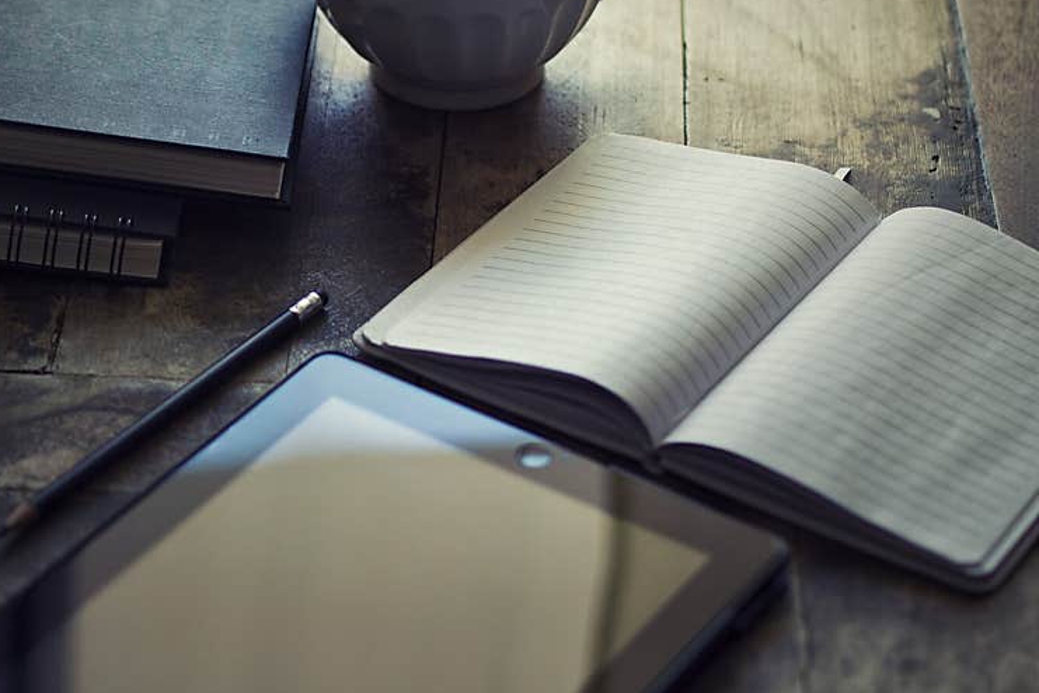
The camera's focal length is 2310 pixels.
From the camera's viewpoint, the closer of the tablet and the point at <349, 16> is the tablet.
The distance from the pencil @ <164, 413> to the white ceramic cup @ <469, 10> is 21 centimetres.
Seen from the camera, the lined notebook page @ <635, 270> lies at a depth of 84 centimetres.
The lined notebook page @ <635, 270> and the tablet @ <358, 594> are 18 centimetres apart.
Comparing how far the point at <746, 79> and the pencil are from the camera, the nearer is the pencil.
